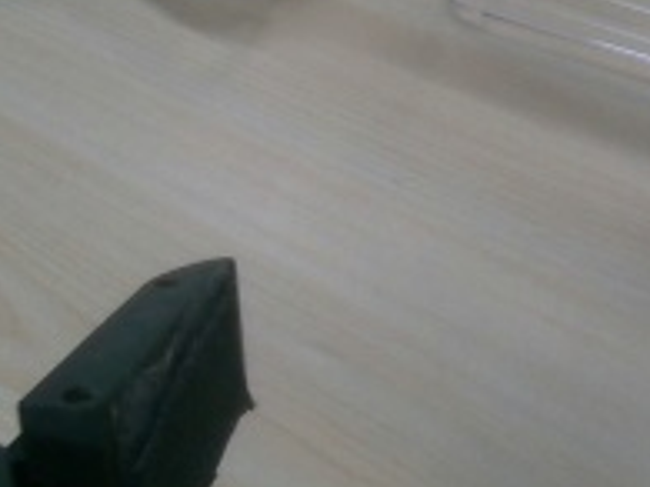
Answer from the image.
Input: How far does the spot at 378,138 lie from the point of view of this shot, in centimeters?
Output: ~19.5 centimeters
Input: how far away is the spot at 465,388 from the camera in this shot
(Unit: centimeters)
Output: ~16.3 centimeters
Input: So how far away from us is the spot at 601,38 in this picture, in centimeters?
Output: ~19.5 centimeters
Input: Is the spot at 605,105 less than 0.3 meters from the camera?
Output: Yes
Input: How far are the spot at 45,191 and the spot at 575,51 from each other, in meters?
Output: ~0.150 meters
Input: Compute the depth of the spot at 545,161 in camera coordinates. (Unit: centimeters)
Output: ~18.2 centimeters
